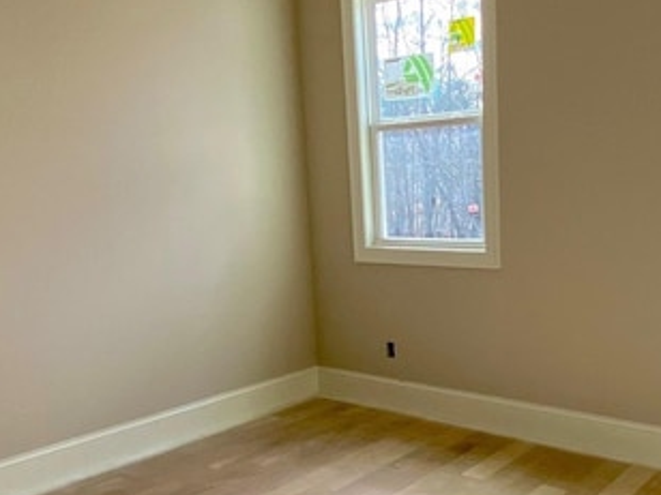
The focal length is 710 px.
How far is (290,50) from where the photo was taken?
4339mm

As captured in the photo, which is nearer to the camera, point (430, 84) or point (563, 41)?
point (563, 41)

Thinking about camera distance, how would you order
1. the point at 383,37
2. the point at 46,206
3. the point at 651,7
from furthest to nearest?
the point at 383,37, the point at 46,206, the point at 651,7

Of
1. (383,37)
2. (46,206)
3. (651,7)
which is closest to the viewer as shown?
(651,7)

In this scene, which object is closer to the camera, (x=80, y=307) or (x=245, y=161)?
(x=80, y=307)

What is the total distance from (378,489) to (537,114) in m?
1.87

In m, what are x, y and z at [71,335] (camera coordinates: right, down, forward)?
(-1.16, 0.41, 3.48)

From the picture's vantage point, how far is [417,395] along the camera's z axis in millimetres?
3980

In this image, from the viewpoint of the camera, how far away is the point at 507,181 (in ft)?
11.3

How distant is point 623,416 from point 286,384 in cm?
205

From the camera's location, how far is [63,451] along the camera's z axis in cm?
345

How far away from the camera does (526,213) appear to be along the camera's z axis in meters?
3.38

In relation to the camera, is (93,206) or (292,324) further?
(292,324)

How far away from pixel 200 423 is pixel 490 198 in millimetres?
1961

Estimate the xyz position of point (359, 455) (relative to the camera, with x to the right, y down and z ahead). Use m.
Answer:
(0.15, 1.02, 3.46)

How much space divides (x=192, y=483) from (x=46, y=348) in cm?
89

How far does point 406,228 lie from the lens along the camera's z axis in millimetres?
4046

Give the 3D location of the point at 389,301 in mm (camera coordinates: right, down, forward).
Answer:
(356, 314, 4088)

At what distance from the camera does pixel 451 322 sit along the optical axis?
12.4 ft

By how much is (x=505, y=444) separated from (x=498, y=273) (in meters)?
0.87

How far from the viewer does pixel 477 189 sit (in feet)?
11.9

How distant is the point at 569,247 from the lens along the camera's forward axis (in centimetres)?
323

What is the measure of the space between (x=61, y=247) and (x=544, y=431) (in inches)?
95.9
